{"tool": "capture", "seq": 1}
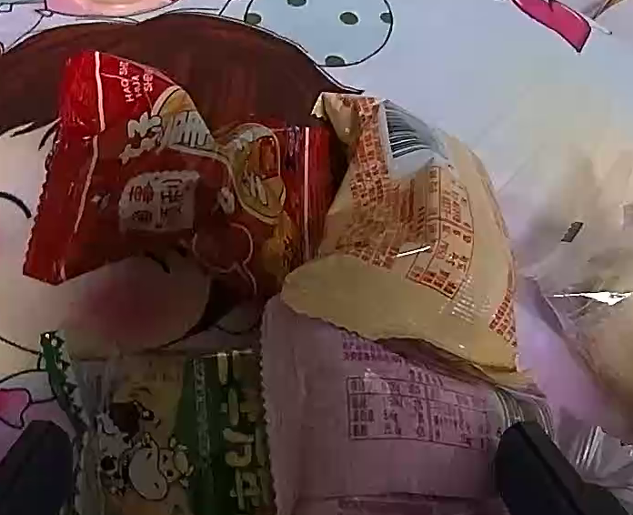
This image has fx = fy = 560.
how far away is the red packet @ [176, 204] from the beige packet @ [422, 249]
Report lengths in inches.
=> Somewhere around 2.2 in.
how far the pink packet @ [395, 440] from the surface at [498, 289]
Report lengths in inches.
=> Looks like 1.8 in.
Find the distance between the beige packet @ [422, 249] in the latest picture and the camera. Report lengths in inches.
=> That's 4.9 in.
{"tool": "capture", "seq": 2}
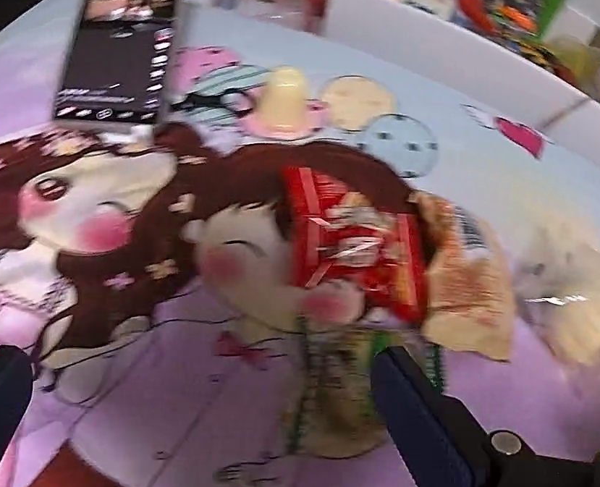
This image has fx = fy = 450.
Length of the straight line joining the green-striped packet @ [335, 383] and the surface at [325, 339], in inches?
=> Estimated: 1.2 in.
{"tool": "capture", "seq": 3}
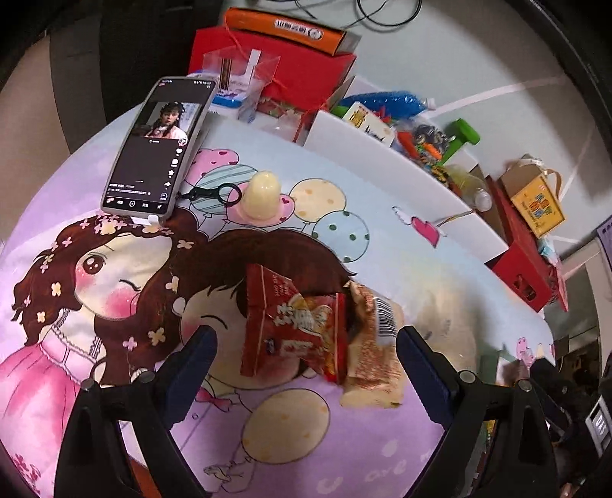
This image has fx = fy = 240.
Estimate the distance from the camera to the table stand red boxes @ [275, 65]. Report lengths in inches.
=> Somewhere near 11.9 in.
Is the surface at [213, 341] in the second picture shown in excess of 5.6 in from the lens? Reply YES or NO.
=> YES
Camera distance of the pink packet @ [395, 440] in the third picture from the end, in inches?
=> It's roughly 4.0 in from the lens.
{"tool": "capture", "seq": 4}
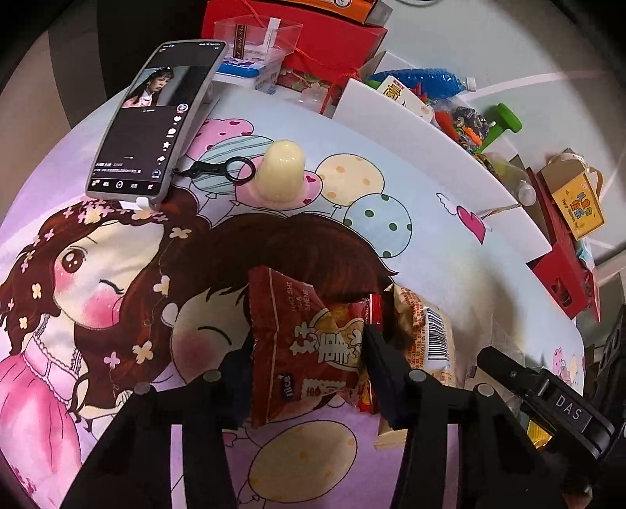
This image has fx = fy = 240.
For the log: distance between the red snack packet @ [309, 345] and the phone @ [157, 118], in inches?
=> That's roughly 7.2 in.
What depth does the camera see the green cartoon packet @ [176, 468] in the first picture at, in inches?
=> That's 4.6 in.
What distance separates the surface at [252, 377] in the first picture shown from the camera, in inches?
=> I'd estimate 5.1 in.
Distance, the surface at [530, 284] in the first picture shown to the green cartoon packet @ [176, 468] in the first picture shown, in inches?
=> It's about 5.3 in.
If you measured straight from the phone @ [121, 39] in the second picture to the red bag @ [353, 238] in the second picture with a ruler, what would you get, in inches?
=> I'd say 8.0 in.
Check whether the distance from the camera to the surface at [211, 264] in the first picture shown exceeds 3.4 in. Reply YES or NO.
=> YES
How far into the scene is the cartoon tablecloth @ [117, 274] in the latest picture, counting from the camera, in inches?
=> The depth is 4.3 in.
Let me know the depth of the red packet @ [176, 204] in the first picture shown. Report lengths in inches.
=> Maybe 4.7 in.
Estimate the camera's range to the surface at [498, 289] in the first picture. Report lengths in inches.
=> Roughly 5.0 in.
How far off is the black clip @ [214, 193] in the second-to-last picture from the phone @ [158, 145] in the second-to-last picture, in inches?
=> I get 2.9 in.
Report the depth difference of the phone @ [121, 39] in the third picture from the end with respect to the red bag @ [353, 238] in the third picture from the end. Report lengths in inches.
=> The phone @ [121, 39] in the third picture from the end is farther by 2.3 in.
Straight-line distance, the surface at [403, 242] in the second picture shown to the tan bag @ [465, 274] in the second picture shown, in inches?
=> About 1.5 in.
